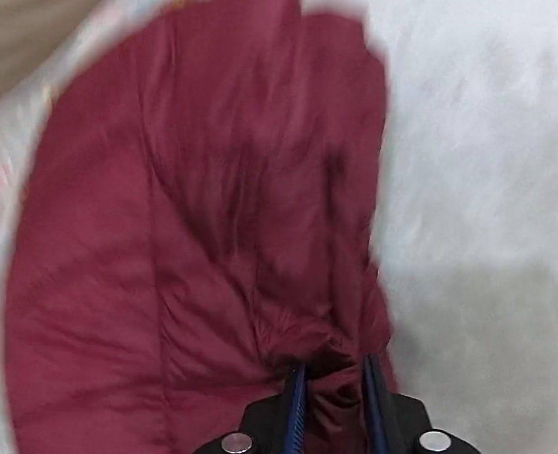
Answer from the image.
[request] What depth does the camera see point (303,346) at? No need to be exact. Spell it out.
[reply] one hundred twenty-seven millimetres
[request] Has point (540,185) got more than 300 millimetres of space between it and the camera? Write 1 for yes and 0 for no.
[reply] 0
[request] Judging from the image, how far is point (540,185) from point (303,346)? No need to be exact. Spell it out.
[reply] one hundred forty-eight millimetres
[request] What depth does the camera see point (450,59) at? No need to be exact. Spell it out.
[reply] two hundred twenty-four millimetres
[request] Can you tell how far point (349,255) is from the camera? No need to be exact. Spell it out.
[reply] one hundred forty millimetres
[request] quick q: point (475,187) under 80 millimetres from the cam? Write 1 for yes and 0 for no.
[reply] 0
[request] Judging by depth only, is point (535,65) nearer to the viewer than point (549,346)? Write 1 for yes and 0 for no.
[reply] 0
